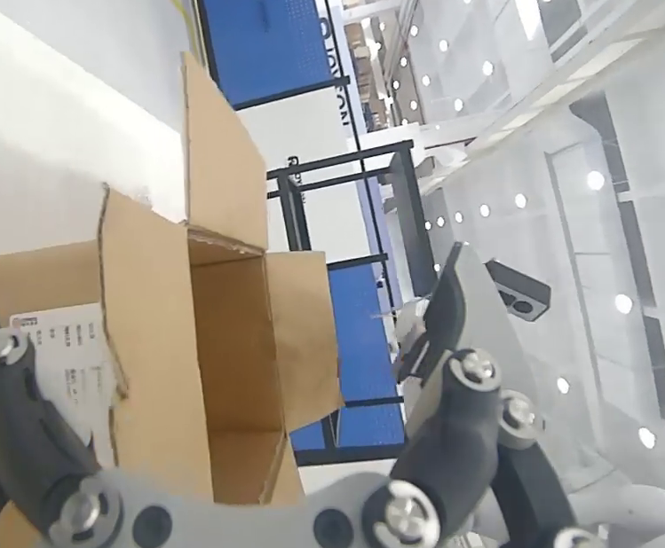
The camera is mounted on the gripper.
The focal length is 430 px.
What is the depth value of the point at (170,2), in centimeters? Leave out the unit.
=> 263.4
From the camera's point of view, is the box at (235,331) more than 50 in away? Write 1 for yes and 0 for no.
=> 0
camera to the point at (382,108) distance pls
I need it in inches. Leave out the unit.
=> 252.8
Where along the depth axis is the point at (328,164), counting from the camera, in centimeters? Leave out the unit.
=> 115.1
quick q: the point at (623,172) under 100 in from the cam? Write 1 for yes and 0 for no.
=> 0
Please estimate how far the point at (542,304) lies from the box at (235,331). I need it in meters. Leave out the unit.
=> 0.344
